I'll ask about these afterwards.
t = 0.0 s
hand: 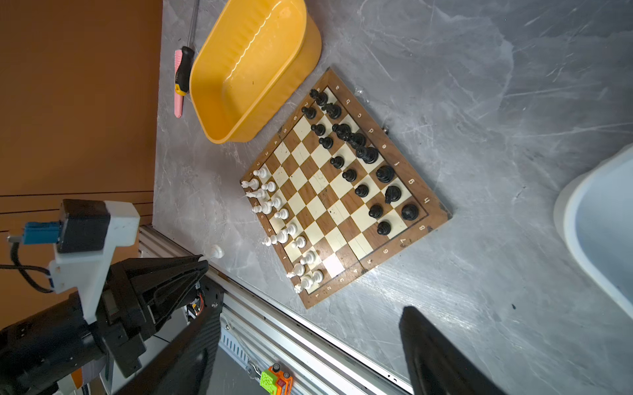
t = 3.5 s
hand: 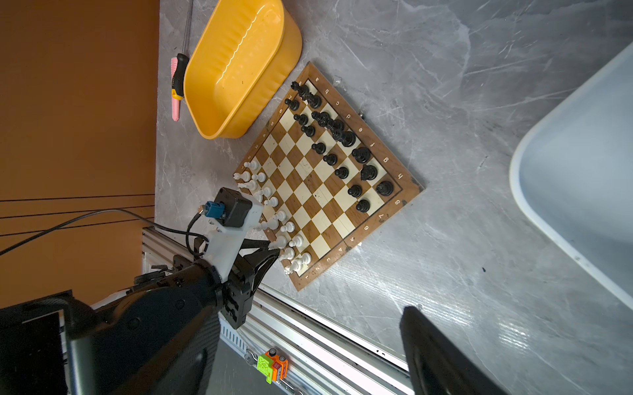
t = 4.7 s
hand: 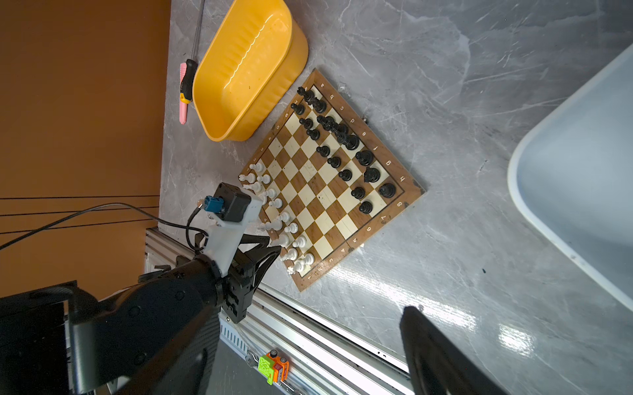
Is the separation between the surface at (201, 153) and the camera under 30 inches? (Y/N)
Y
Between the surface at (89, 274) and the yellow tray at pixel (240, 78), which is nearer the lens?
yellow tray at pixel (240, 78)
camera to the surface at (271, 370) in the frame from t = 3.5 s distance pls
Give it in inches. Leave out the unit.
14.7
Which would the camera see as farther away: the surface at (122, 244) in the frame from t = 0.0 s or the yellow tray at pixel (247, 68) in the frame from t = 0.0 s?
yellow tray at pixel (247, 68) in the frame from t = 0.0 s
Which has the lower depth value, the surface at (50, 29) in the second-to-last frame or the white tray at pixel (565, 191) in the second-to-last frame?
white tray at pixel (565, 191) in the second-to-last frame
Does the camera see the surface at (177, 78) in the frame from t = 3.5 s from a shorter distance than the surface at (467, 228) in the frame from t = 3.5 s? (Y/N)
N
